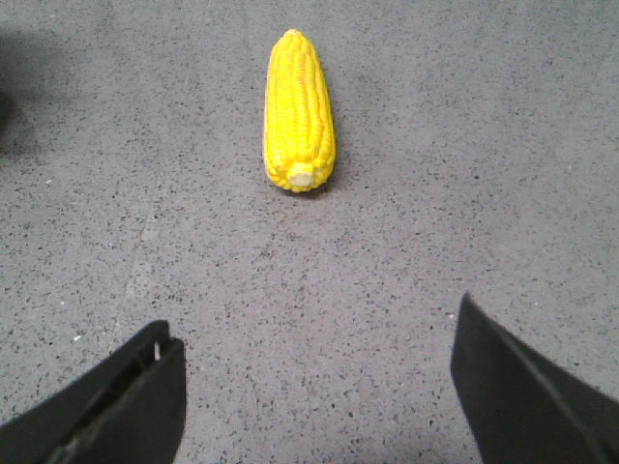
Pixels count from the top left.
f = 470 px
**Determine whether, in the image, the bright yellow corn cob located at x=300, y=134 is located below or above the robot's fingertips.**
above

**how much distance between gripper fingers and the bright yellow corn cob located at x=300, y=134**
0.226 metres

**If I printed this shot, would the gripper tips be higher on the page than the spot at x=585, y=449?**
yes

